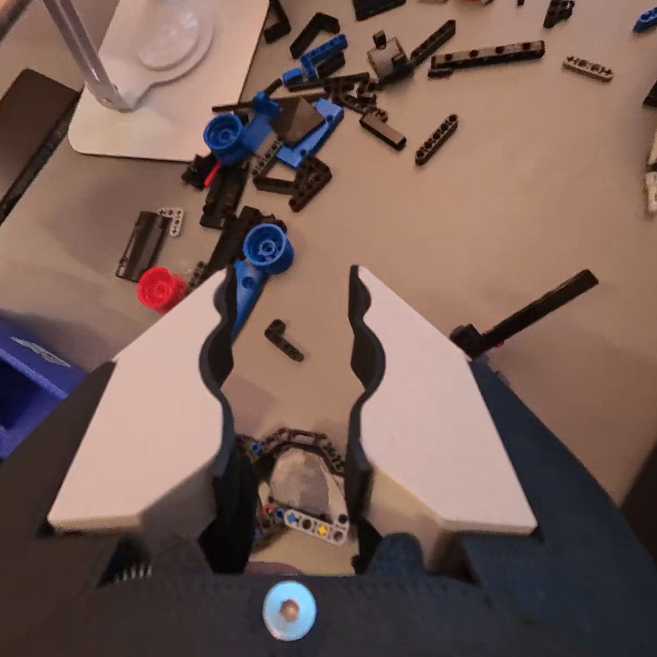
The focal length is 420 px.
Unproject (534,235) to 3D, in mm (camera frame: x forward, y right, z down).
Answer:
(267, 123, -56)

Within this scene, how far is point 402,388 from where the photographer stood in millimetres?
88

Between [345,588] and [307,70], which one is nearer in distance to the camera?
[345,588]

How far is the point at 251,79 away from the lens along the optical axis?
0.343 m

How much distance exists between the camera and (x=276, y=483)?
227 millimetres

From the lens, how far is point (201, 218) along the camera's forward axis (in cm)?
32.1

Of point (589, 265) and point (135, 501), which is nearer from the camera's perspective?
point (135, 501)

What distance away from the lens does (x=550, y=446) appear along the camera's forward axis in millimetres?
78

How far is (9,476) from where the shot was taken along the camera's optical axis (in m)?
0.065

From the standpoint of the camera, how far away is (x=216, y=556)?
22.6 cm

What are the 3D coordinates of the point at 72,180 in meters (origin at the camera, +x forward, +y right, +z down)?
(0.360, -0.232, -0.134)

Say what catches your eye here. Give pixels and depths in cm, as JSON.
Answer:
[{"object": "blue wheel hub", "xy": [268, 249], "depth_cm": 29.3}]

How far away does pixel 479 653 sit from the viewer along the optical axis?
0.048 meters

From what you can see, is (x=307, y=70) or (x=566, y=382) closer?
(x=566, y=382)

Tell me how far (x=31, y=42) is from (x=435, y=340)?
560 millimetres

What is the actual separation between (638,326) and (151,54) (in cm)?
42.0

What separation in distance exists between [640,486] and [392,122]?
0.262m
